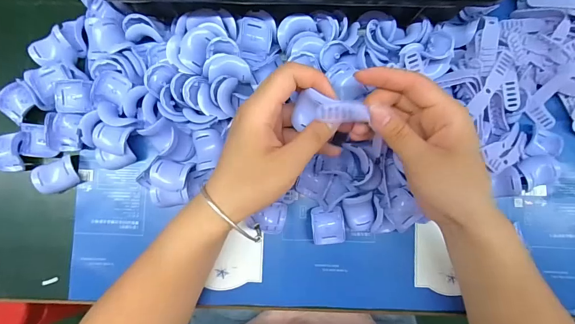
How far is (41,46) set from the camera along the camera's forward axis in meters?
0.338

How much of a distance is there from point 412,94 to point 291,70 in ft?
0.292

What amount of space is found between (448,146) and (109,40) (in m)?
0.311

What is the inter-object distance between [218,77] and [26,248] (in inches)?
10.12

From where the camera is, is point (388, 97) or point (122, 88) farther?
point (122, 88)

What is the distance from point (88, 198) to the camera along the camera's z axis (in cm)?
34.1

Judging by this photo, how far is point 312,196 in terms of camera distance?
34.1 centimetres

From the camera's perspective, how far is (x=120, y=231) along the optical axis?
0.340 meters

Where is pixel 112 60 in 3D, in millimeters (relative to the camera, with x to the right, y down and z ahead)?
(-161, -93, 314)

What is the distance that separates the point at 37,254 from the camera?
33.9cm

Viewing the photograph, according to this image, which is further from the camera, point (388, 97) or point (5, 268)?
point (5, 268)

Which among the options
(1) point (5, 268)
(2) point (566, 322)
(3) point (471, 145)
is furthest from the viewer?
(1) point (5, 268)

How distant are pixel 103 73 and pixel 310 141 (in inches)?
8.51

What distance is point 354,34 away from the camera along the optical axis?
0.328 metres

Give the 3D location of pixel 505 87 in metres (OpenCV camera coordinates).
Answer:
(0.204, -0.069, 0.321)

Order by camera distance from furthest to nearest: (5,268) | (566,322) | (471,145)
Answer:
(5,268), (566,322), (471,145)

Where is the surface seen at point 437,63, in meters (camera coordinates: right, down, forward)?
(0.142, -0.094, 0.326)

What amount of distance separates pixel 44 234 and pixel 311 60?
31.2cm

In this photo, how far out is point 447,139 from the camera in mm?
237

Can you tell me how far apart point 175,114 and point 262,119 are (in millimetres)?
122

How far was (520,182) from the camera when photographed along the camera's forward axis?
328mm

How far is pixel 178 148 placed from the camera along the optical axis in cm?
33.6

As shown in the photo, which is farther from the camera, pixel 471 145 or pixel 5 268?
pixel 5 268
